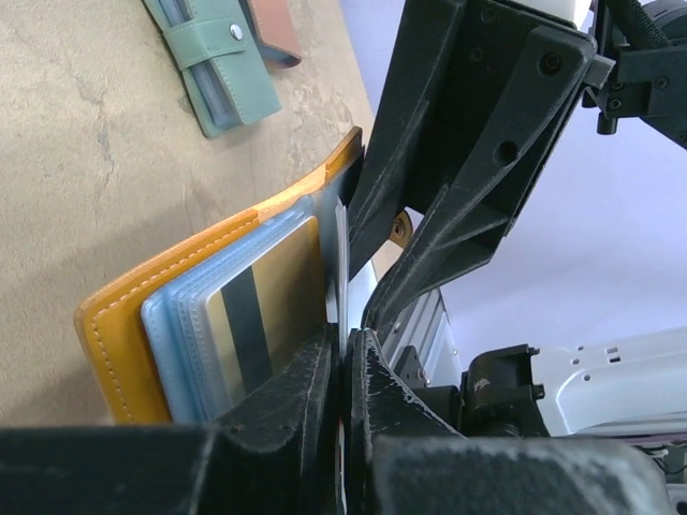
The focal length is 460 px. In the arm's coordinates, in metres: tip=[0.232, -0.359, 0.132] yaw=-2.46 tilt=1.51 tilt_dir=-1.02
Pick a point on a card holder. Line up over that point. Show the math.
Card holder: pixel (204, 26)
Where the gripper would land: (92, 387)
Error right in the picture ≈ -0.030 m (as if seen from straight overhead; perspective puts the point's pixel right of the landing spot)
Error up in the picture ≈ 0.197 m
Picture right, in the arm's axes = (cos(yaw), sin(yaw)) = (cos(-2.46), sin(-2.46)) = (-0.777, -0.630)
Picture up, in the arm's axes = (-sin(yaw), cos(yaw)) = (0.630, -0.777)
Move = error right · picture right + error up · picture up = -0.030 · (-0.777, -0.630) + 0.197 · (0.630, -0.777) = (0.147, -0.134) m
New position = tip + move = (0.232, -0.359) + (0.147, -0.134) = (0.379, -0.493) m
Distance to move = √(0.147² + (-0.134)²) = 0.199 m
Lined up before moving (within 0.02 m)? 0.199 ≥ 0.02, so no
